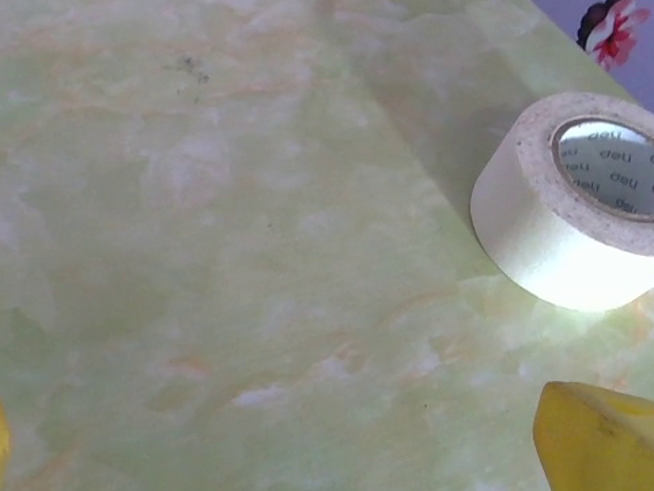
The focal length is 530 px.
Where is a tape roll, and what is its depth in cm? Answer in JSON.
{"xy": [581, 207], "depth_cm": 15.6}
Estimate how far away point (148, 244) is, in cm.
17.9
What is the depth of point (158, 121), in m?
0.210
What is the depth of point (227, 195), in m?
0.192
